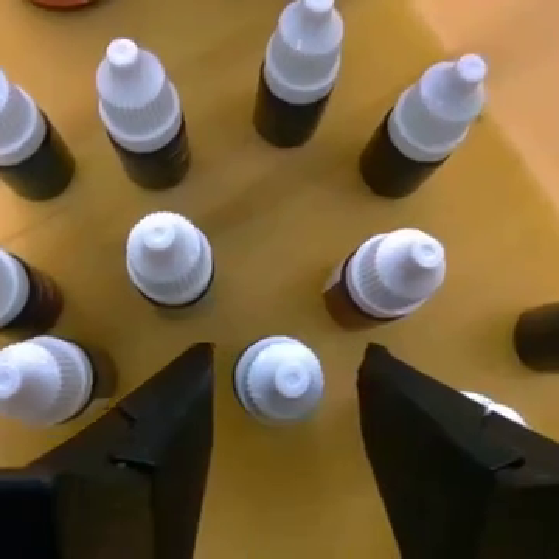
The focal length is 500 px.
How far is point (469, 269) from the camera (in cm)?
14.3
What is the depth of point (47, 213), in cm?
14.0
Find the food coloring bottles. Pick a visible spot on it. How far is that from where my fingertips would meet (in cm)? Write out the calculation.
Where the fingertips would meet: at (296, 372), depth: about 11.0 cm
Food coloring bottles: at (168, 255), depth: about 9.3 cm
Forward = object depth - fingertip depth = 9.3 - 11.0 = -1.7 cm
Right of the fingertips: about -2.5 cm
Down from the fingertips: about -2.4 cm
Total distance = sqrt(forward^2 + right^2 + down^2) = sqrt((-1.7)^2 + (-2.5)^2 + (-2.4)^2) = 3.9 cm
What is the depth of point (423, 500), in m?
0.077
